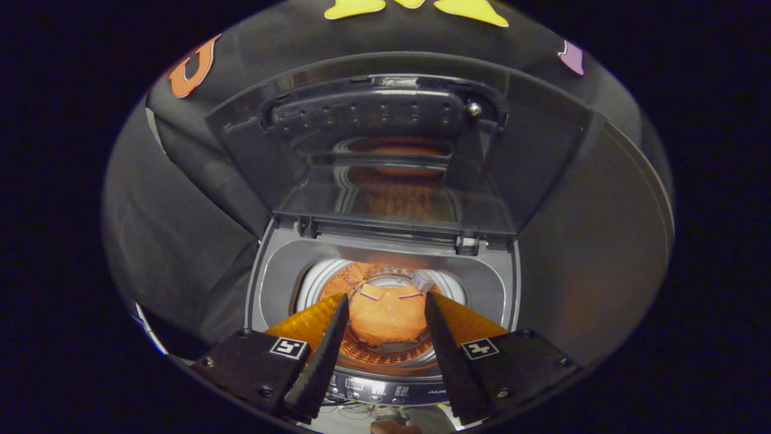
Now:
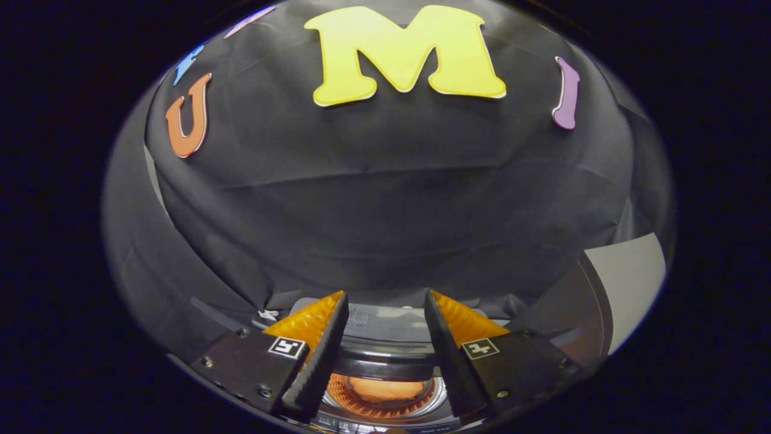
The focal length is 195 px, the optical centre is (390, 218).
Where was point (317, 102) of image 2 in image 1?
[327, 17]
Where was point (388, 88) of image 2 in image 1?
[396, 5]
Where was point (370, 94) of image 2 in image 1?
[379, 8]
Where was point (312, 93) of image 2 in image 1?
[323, 12]
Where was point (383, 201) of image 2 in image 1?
hidden
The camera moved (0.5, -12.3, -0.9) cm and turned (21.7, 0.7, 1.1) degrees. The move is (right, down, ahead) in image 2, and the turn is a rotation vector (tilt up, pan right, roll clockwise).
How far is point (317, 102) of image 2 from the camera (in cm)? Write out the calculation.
In image 1: (327, 17)
Lens distortion: too large to triangulate
Depth ≈ 28.4 cm
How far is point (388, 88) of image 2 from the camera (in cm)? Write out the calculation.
In image 1: (396, 5)
Lens distortion: too large to triangulate
Depth ≈ 27.3 cm
